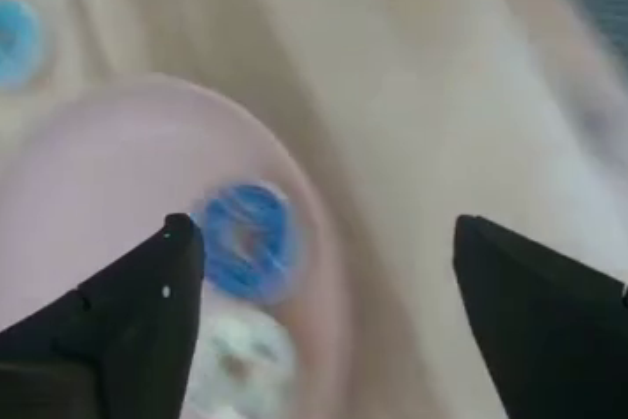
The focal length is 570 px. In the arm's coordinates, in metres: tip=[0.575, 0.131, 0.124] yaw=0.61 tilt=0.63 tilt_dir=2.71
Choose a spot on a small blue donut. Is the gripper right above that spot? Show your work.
Small blue donut: at (245, 236)
Where the gripper would land: (409, 239)
Offset right in the image: about -0.060 m
Offset up in the image: about 0.000 m
Image right, in the arm's axes = (cos(yaw), sin(yaw)) = (cos(0.61), sin(0.61)) = (0.820, 0.573)
Image up, in the arm's axes = (-sin(yaw), cos(yaw)) = (-0.573, 0.820)
Move = offset right * image right + offset up * image up = -0.060 * (0.820, 0.573) + 0.000 * (-0.573, 0.820) = (-0.049, -0.034) m
Target = tip + move = (0.575, 0.131) + (-0.049, -0.034) = (0.526, 0.097) m
Distance to move = sqrt((-0.049)^2 + (-0.034)^2) = 0.060 m
Lined up (within 0.02 m)? 0.060 >= 0.02, so no
